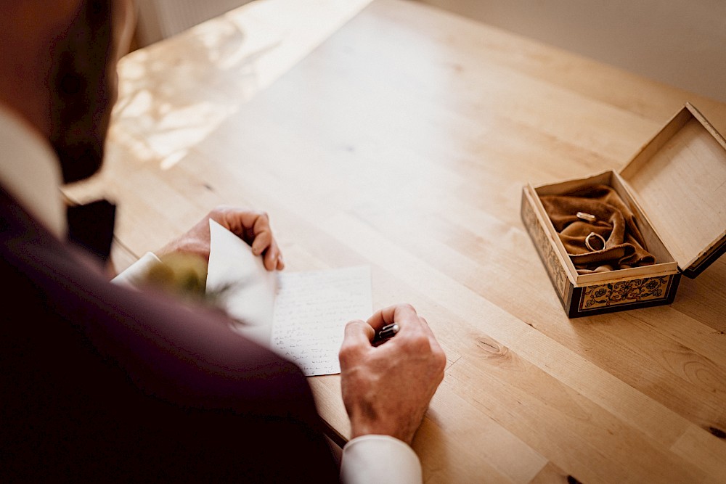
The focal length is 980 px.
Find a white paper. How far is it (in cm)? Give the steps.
Location: (288, 303)
Edges: (210, 263), (343, 329)
Apparent size = √((343 − 210)² + (329 − 263)²) = 148 px
Physical size ≈ 15.4 cm
Distance = focal length × physical size / apparent size = 980 × 15.4 / 148 = 102.0 cm
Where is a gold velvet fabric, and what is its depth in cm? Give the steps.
Location: (604, 226)
Edges: (543, 195), (649, 265)
Apparent size = √((649 − 543)² + (265 − 195)²) = 127 px
Physical size ≈ 13.5 cm
Distance = focal length × physical size / apparent size = 980 × 13.5 / 127 = 104.2 cm
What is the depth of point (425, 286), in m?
1.052
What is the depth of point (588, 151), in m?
1.231
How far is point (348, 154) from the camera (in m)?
1.280
